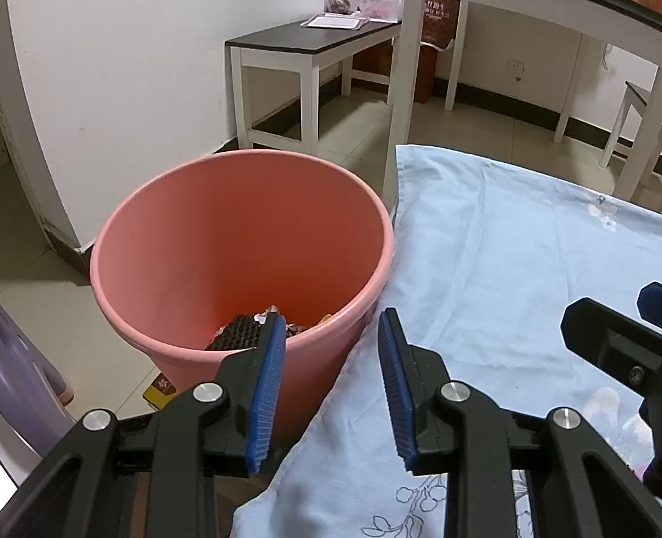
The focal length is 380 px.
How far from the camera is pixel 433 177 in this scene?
1.184 ft

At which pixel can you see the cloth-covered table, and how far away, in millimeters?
(544, 262), 296 millimeters

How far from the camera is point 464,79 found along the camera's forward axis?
170.3 centimetres

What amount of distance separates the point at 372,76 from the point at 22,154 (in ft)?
5.25

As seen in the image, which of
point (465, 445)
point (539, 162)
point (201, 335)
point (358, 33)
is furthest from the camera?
point (539, 162)

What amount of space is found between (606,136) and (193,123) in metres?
1.94

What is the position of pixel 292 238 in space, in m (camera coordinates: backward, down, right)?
(-0.367, -0.030, -0.038)

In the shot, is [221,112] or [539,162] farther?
[539,162]

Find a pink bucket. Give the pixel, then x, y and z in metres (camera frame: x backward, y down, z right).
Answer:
[238, 250], at (-0.383, -0.018, -0.096)

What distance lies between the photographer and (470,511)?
49mm

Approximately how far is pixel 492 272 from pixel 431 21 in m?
1.67

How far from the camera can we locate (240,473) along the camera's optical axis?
7.1 centimetres

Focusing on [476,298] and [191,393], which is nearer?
[191,393]

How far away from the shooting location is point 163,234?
32.3 centimetres

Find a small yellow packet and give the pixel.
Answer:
[162,388]

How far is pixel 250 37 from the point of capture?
0.99 metres

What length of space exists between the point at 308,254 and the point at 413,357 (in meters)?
0.28

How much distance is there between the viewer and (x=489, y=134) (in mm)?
1542

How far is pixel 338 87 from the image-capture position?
5.708 feet

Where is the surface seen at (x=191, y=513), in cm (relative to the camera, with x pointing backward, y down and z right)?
(-5.0, 4.2, -2.3)
